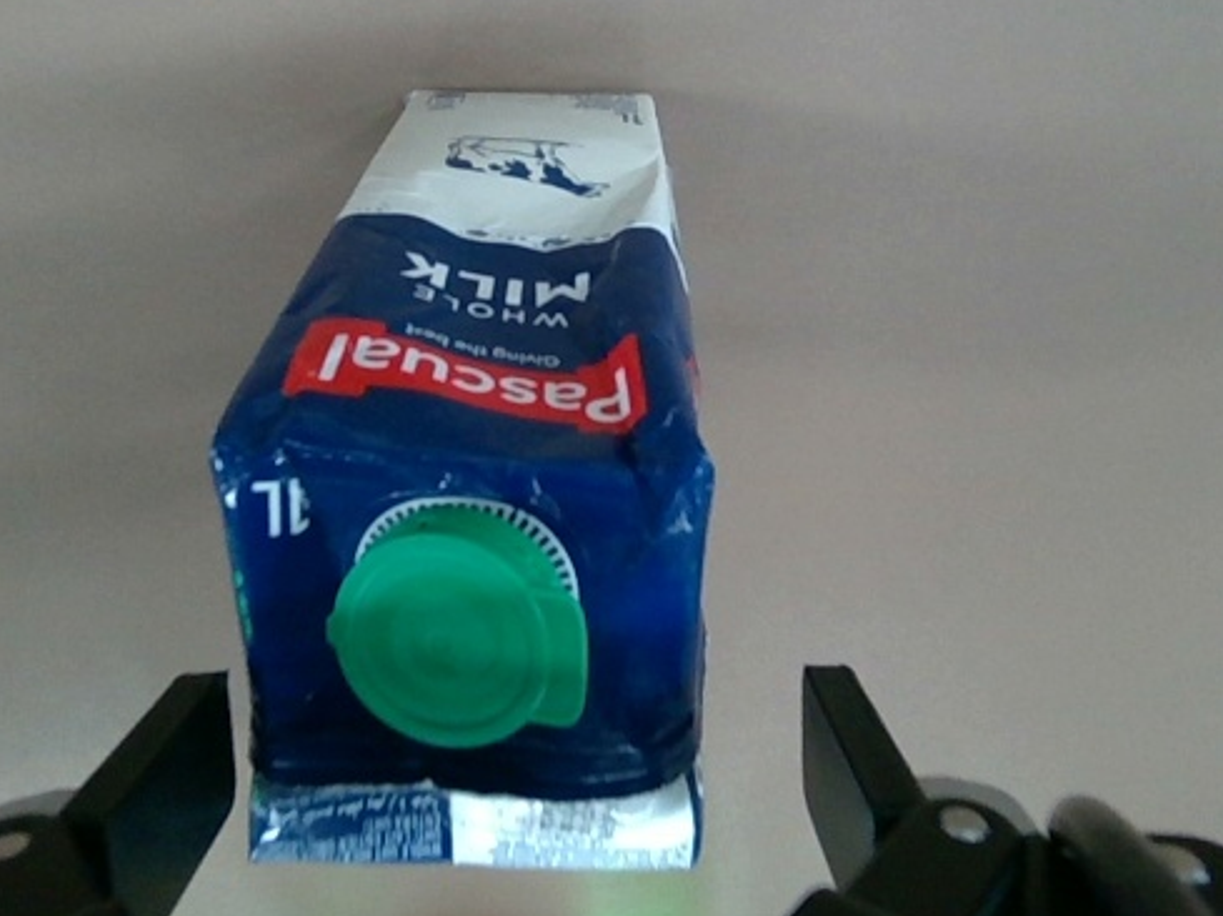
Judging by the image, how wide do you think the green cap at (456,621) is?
Approx. 3.4 cm.
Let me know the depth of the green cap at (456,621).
Approx. 12.5 cm.
